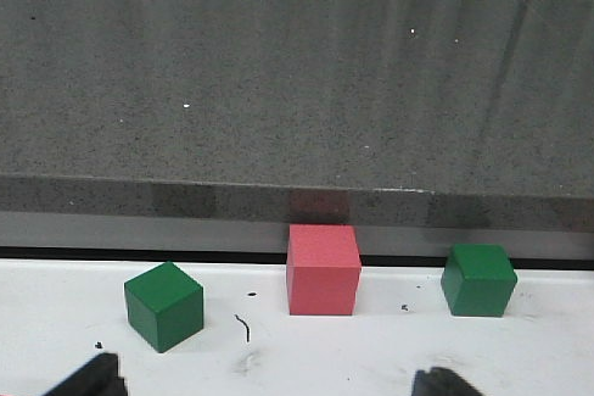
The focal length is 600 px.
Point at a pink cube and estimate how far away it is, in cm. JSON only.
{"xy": [324, 261], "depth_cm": 51.4}
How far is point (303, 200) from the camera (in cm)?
55.0
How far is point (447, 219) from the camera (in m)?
0.569
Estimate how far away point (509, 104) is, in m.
0.698
